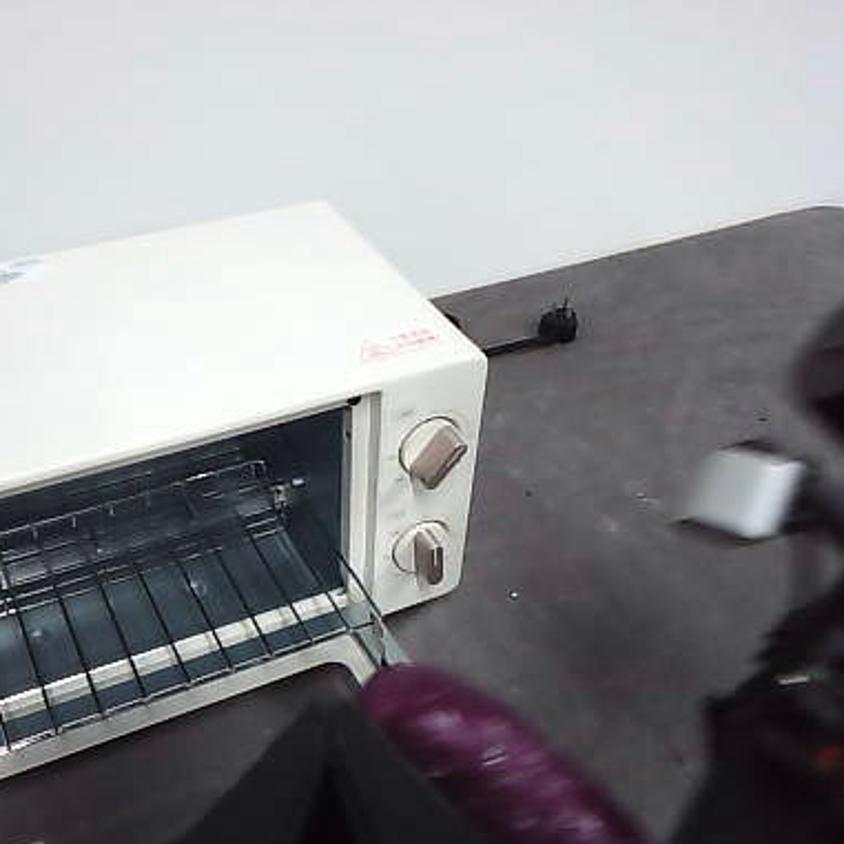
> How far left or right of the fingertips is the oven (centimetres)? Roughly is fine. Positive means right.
-15
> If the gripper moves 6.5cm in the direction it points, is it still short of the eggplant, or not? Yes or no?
yes
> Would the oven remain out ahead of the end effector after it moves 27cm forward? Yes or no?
yes
